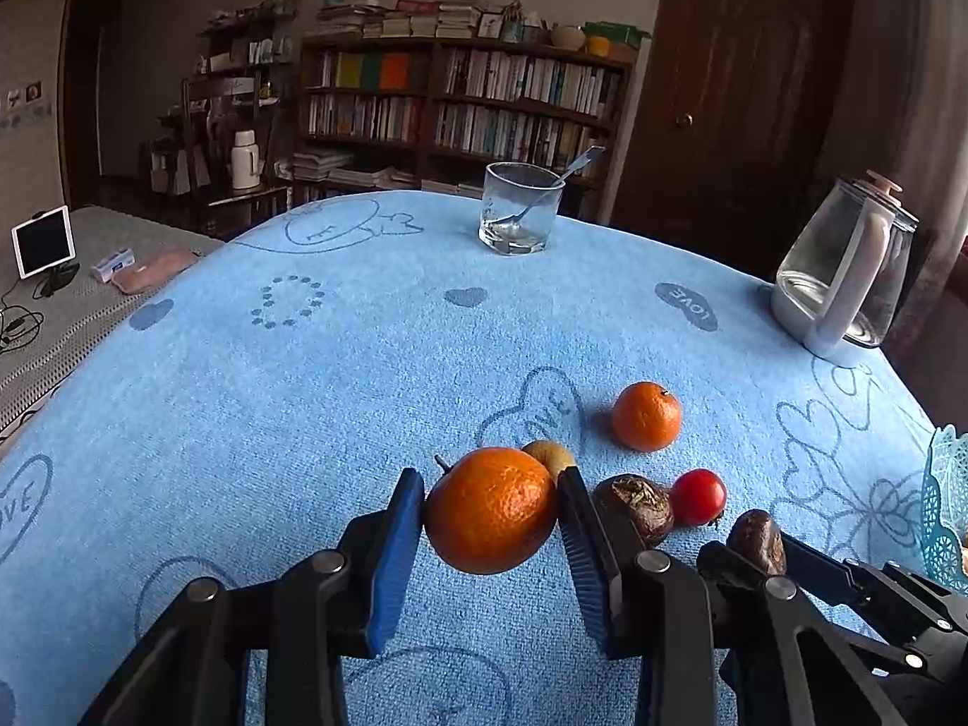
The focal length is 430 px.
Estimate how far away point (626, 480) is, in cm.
18.5
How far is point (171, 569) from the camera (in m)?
0.127
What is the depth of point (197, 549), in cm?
13.8
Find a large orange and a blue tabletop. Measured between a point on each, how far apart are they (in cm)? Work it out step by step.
Large orange: at (490, 509), depth ≈ 10.5 cm
Blue tabletop: at (282, 396), depth ≈ 21.2 cm
Gap across the image ≈ 11.2 cm
Depth gap = 21.2 − 10.5 = 10.7 cm
Distance = √(gap across the image² + depth gap²) = √(11.2² + 10.7²) = 15.5 cm
